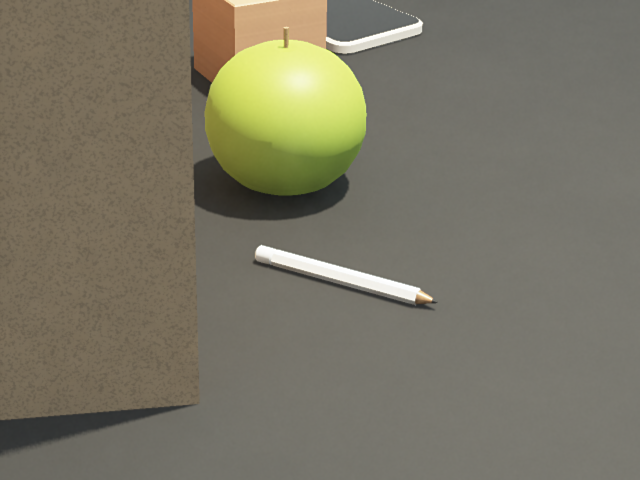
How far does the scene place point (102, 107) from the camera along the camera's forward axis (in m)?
0.513

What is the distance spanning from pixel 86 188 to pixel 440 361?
169 mm

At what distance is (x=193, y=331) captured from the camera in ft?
1.841

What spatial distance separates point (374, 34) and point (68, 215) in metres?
0.427

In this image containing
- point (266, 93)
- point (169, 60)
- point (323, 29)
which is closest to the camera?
point (169, 60)

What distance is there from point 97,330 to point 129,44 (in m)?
0.114

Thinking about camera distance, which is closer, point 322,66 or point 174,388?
point 174,388

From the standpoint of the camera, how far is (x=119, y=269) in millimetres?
543

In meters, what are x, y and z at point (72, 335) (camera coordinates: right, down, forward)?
(-0.092, 0.036, 0.553)

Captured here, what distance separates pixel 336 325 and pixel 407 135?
20.3 centimetres

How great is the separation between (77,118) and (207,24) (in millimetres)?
351

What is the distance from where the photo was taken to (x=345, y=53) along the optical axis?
91.0 centimetres

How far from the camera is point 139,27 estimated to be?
1.645 feet

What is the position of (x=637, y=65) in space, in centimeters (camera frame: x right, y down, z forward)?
(19.4, -10.6, 90.4)

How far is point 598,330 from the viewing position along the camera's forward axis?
0.630 metres

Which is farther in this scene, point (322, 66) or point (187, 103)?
point (322, 66)

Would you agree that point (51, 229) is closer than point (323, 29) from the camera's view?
Yes

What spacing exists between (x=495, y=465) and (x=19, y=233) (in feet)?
0.632

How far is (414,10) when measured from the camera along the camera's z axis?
0.986 metres

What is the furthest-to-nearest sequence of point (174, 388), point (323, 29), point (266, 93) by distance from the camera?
point (323, 29) → point (266, 93) → point (174, 388)

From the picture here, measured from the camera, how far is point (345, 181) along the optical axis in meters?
0.754

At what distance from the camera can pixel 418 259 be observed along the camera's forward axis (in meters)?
0.683

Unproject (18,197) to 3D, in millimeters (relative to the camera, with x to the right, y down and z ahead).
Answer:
(-106, -15, 523)
